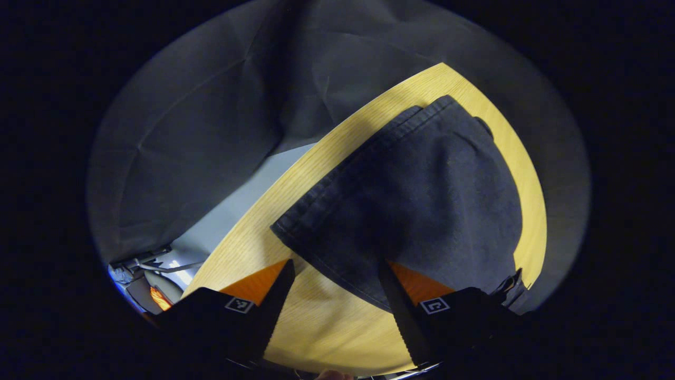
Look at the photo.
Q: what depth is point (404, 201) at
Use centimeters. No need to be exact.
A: 17 cm
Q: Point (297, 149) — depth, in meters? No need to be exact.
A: 0.93 m
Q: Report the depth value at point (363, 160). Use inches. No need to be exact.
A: 7 in
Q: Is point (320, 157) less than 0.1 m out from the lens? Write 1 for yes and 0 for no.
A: 0
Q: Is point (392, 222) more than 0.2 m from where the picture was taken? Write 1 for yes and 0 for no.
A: 0
